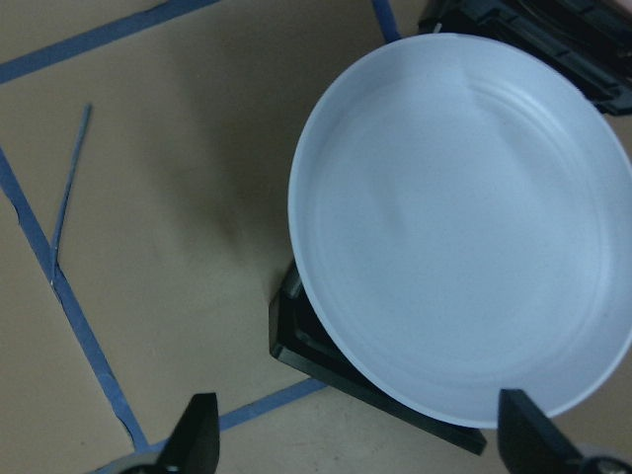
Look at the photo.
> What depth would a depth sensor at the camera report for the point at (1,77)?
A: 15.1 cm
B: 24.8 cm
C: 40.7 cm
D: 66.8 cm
B
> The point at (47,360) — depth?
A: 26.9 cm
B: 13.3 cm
A
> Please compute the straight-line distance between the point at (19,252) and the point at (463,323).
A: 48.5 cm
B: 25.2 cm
B
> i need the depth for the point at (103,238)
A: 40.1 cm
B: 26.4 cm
B
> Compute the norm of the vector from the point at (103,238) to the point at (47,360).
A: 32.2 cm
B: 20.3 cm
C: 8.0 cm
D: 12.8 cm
C
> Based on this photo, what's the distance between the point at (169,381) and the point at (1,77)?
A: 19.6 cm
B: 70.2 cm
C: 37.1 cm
A
